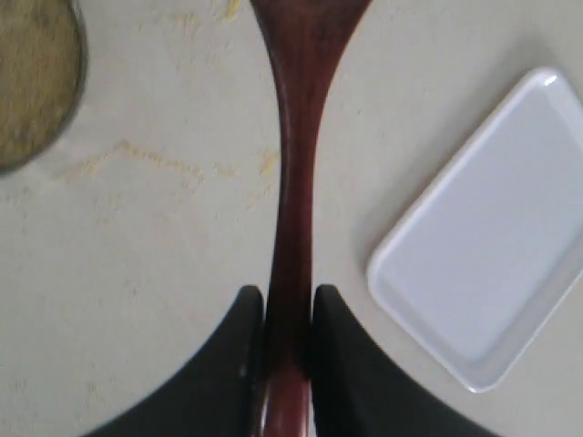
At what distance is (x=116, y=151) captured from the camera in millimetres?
316

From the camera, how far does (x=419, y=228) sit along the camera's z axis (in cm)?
40.0

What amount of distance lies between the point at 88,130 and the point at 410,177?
0.26 meters

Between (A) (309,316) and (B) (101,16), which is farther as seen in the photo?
(B) (101,16)

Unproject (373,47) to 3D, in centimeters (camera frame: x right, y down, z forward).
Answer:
(6.8, -12.3, 36.4)

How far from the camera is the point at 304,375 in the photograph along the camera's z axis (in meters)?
0.10

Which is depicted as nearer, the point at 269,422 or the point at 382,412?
the point at 382,412

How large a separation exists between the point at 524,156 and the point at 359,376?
41.3 cm

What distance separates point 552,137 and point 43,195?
44.0cm

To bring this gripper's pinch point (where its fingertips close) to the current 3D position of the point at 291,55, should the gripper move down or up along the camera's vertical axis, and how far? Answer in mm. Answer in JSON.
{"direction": "up", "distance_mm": 66}

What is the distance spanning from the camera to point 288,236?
0.11 meters

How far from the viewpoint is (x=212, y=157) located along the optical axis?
33.7cm

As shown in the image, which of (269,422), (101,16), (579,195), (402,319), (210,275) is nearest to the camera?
(269,422)

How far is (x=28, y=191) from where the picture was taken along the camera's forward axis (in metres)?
0.30

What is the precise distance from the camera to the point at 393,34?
368 millimetres

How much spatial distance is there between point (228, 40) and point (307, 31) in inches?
9.36

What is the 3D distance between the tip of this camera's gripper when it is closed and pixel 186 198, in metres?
0.23

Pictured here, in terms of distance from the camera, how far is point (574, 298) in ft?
1.55

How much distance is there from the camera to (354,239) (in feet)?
1.26

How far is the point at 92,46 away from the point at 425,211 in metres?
0.29

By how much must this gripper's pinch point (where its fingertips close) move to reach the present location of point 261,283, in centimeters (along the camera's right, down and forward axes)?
(-2.2, 3.6, 24.4)

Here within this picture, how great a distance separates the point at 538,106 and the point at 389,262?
0.20m

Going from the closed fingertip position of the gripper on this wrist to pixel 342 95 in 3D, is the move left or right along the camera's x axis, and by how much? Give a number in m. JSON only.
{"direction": "right", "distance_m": 0.043}

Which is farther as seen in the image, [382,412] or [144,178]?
[144,178]

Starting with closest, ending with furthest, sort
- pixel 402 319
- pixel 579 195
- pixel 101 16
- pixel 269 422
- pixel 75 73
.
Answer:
pixel 269 422, pixel 75 73, pixel 101 16, pixel 402 319, pixel 579 195

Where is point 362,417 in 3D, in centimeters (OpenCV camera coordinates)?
(1.0, 3.1, 6.4)

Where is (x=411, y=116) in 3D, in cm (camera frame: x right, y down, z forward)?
(10.4, -7.1, 38.4)
